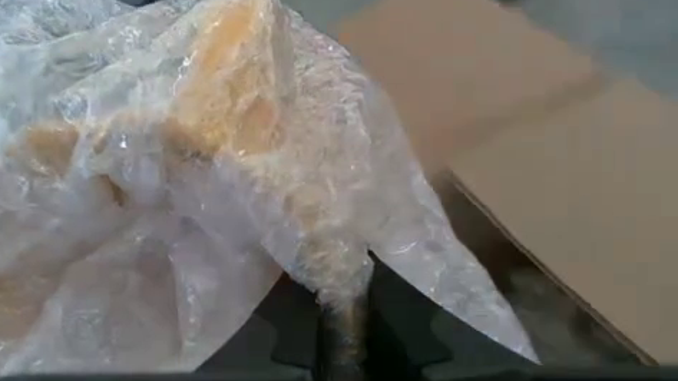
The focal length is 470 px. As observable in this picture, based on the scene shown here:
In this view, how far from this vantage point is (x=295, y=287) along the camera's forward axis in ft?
0.27

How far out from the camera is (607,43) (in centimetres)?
160.1

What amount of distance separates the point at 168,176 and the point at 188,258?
2.0 cm

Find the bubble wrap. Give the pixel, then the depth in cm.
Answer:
(327, 264), 8.3 cm

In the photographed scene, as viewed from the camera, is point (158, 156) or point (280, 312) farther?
point (158, 156)

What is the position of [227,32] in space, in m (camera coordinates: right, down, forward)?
(-0.025, -0.035, 0.103)

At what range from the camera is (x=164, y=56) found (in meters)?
0.10

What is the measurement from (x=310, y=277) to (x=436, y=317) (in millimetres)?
23

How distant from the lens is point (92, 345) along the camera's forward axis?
4.18 inches

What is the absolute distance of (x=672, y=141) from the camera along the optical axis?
0.989ft

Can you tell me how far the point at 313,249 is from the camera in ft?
0.27

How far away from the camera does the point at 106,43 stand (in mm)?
111

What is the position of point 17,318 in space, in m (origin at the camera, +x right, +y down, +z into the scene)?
(-0.082, 0.033, 0.109)

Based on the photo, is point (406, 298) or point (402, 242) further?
point (402, 242)

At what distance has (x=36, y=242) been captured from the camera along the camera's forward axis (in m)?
0.10

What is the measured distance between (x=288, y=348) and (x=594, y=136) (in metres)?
0.30

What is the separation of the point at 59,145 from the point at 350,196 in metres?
0.07
